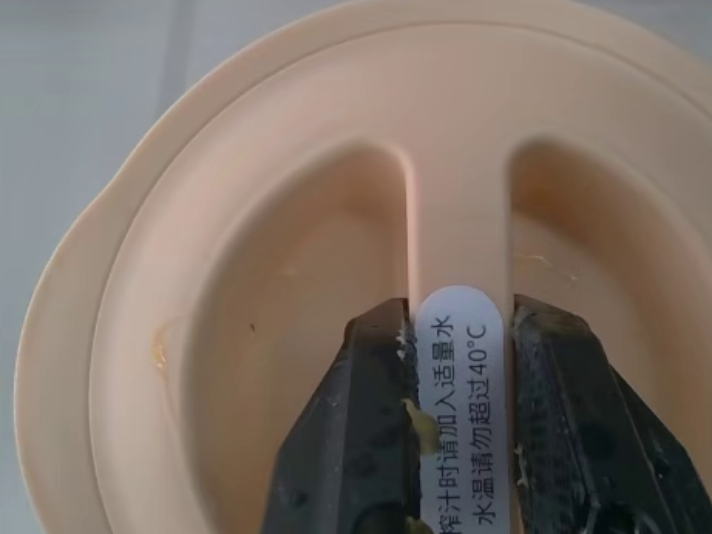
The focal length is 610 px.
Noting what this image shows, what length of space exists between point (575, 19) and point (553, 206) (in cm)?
3.4

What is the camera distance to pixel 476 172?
97 mm

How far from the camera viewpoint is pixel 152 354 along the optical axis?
0.317ft

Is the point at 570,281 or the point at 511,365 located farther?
the point at 570,281

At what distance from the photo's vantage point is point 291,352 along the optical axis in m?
0.114

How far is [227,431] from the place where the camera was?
0.102 meters

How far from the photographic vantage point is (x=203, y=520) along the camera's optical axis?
3.62 inches

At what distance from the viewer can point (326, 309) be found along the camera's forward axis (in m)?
0.113

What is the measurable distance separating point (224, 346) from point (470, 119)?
0.056 metres

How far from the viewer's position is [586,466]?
0.061 meters

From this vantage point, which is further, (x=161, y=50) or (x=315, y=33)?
(x=161, y=50)

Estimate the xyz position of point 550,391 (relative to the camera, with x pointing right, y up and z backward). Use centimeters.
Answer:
(2.3, -1.5, -7.2)

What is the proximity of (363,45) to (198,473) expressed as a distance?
3.01 inches

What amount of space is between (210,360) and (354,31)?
0.206 feet

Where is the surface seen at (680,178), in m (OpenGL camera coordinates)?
(0.054, 0.015, -0.098)

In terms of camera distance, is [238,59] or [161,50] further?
[161,50]

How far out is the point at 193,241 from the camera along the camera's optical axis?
98 millimetres

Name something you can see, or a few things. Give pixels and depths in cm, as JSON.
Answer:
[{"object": "pale-yellow lid", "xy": [444, 190], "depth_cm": 9.7}]
